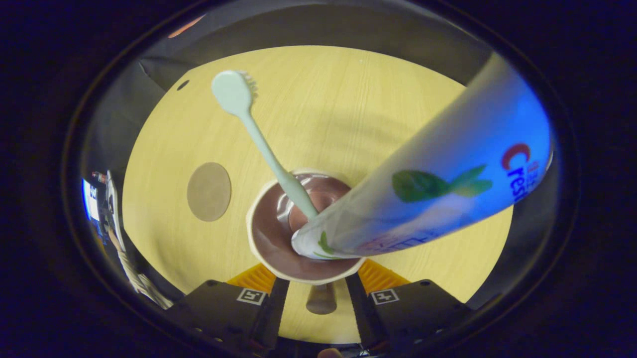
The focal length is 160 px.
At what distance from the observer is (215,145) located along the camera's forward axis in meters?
0.195

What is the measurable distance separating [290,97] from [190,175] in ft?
0.676

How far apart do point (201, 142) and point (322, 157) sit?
19.9 cm

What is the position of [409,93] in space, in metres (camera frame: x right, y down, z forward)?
(0.148, -0.169, 0.192)

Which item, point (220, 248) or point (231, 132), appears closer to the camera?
point (220, 248)

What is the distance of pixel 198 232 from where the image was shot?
0.177 metres

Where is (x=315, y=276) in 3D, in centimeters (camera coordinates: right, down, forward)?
(-0.3, 6.3, 8.0)

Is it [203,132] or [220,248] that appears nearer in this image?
[220,248]

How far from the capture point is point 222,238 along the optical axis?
0.174 m

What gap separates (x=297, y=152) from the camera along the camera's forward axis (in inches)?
7.43

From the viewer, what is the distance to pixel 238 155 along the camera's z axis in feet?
0.624

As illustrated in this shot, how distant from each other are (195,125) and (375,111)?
30.6 centimetres

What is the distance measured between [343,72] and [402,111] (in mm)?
125

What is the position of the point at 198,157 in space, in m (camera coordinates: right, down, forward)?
(-0.191, -0.045, 0.195)

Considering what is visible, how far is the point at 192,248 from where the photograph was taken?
0.173m

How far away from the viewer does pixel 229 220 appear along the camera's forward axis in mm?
178

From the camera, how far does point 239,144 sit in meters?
0.193

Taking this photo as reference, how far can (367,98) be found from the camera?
0.194 meters

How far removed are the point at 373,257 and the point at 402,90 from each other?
286 millimetres

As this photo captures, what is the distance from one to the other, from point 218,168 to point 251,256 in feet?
0.463
